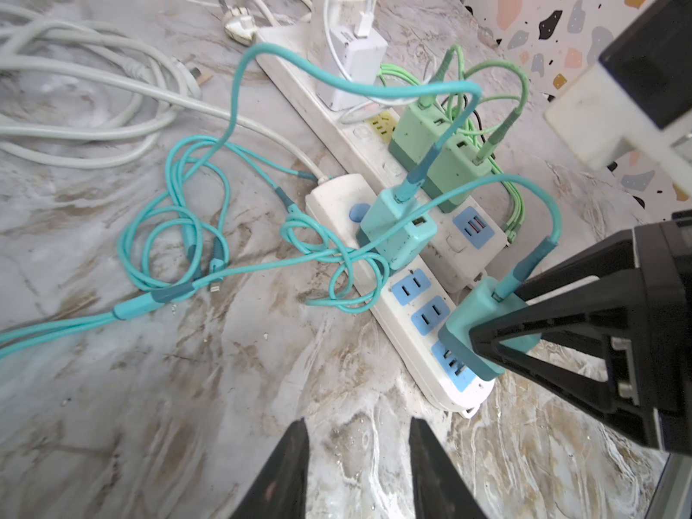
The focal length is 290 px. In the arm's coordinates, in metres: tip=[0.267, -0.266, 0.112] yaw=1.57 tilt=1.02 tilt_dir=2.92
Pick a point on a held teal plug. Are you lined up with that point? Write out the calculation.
Held teal plug: at (467, 314)
Going straight down, the gripper lands at: (306, 440)
Offset right in the image ≈ 0.073 m
Offset up in the image ≈ 0.058 m
Image right, in the arm's axes = (cos(yaw), sin(yaw)) = (cos(1.57), sin(1.57)) = (0.001, 1.000)
Image up, in the arm's axes = (-sin(yaw), cos(yaw)) = (-1.000, 0.001)
Move = offset right × image right + offset up × image up = 0.073 × (0.001, 1.000) + 0.058 × (-1.000, 0.001) = (-0.058, 0.073) m
Target = tip + move = (0.267, -0.266) + (-0.058, 0.073) = (0.209, -0.193) m
Length of the move = √((-0.058)² + 0.073²) = 0.093 m
Lined up (within 0.02 m)? 0.093 ≥ 0.02, so no
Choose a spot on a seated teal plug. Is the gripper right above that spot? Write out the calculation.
Seated teal plug: at (402, 248)
Going straight down, the gripper lands at: (306, 440)
Offset right in the image ≈ 0.041 m
Offset up in the image ≈ 0.099 m
Image right, in the arm's axes = (cos(yaw), sin(yaw)) = (cos(1.57), sin(1.57)) = (0.001, 1.000)
Image up, in the arm's axes = (-sin(yaw), cos(yaw)) = (-1.000, 0.001)
Move = offset right × image right + offset up × image up = 0.041 × (0.001, 1.000) + 0.099 × (-1.000, 0.001) = (-0.099, 0.041) m
Target = tip + move = (0.267, -0.266) + (-0.099, 0.041) = (0.168, -0.225) m
Length of the move = √((-0.099)² + 0.041²) = 0.107 m
Lined up (within 0.02 m)? 0.107 ≥ 0.02, so no
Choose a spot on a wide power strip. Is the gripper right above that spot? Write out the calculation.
Wide power strip: at (454, 252)
Going straight down, the gripper lands at: (306, 440)
Offset right in the image ≈ 0.106 m
Offset up in the image ≈ 0.128 m
Image right, in the arm's axes = (cos(yaw), sin(yaw)) = (cos(1.57), sin(1.57)) = (0.001, 1.000)
Image up, in the arm's axes = (-sin(yaw), cos(yaw)) = (-1.000, 0.001)
Move = offset right × image right + offset up × image up = 0.106 × (0.001, 1.000) + 0.128 × (-1.000, 0.001) = (-0.128, 0.106) m
Target = tip + move = (0.267, -0.266) + (-0.128, 0.106) = (0.139, -0.160) m
Length of the move = √((-0.128)² + 0.106²) = 0.166 m
Lined up (within 0.02 m)? 0.166 ≥ 0.02, so no
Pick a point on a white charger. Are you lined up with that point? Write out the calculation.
White charger: at (357, 59)
Going straight down, the gripper lands at: (306, 440)
Offset right in the image ≈ 0.003 m
Offset up in the image ≈ 0.249 m
Image right, in the arm's axes = (cos(yaw), sin(yaw)) = (cos(1.57), sin(1.57)) = (0.001, 1.000)
Image up, in the arm's axes = (-sin(yaw), cos(yaw)) = (-1.000, 0.001)
Move = offset right × image right + offset up × image up = 0.003 × (0.001, 1.000) + 0.249 × (-1.000, 0.001) = (-0.249, 0.003) m
Target = tip + move = (0.267, -0.266) + (-0.249, 0.003) = (0.018, -0.263) m
Length of the move = √((-0.249)² + 0.003²) = 0.249 m
Lined up (within 0.02 m)? 0.249 ≥ 0.02, so no
